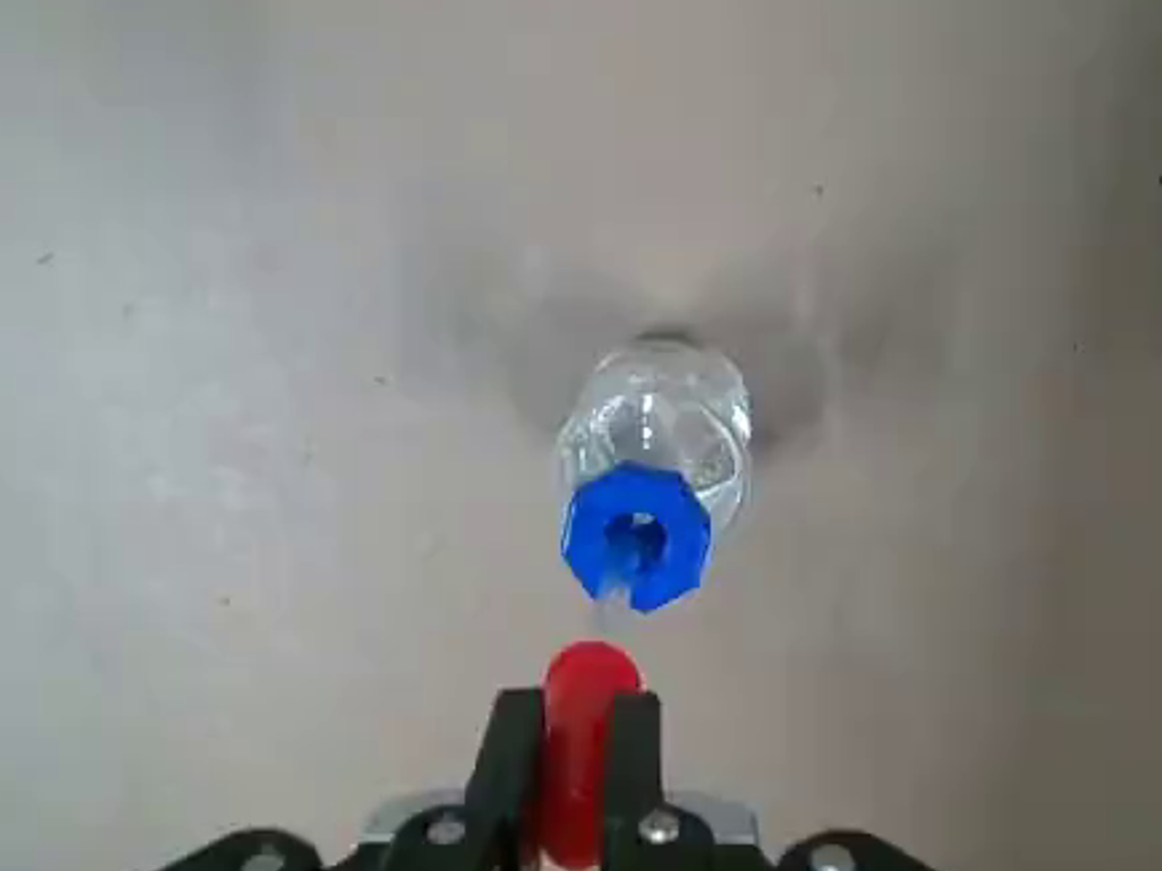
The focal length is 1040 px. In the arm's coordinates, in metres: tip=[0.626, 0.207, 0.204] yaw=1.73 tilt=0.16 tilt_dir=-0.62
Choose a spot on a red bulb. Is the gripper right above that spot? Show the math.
Red bulb: at (591, 669)
Where the gripper would land: (647, 523)
Gap right in the picture ~ 0.001 m
Gap up in the picture ~ 0.010 m, ignoring height (the point only appears below the landing spot because of the viewpoint)
Picture right, in the arm's axes = (cos(yaw), sin(yaw)) = (cos(1.73), sin(1.73)) = (-0.159, 0.987)
Picture up, in the arm's axes = (-sin(yaw), cos(yaw)) = (-0.987, -0.159)
Move = gap right * picture right + gap up * picture up = 0.001 * (-0.159, 0.987) + 0.010 * (-0.987, -0.159) = (-0.010, -0.001) m
Target = tip + move = (0.626, 0.207) + (-0.010, -0.001) = (0.616, 0.206) m
Length of the move = sqrt((-0.010)**2 + (-0.001)**2) = 0.010 m
Lined up (within 0.02 m)? 0.010 < 0.02, so yes
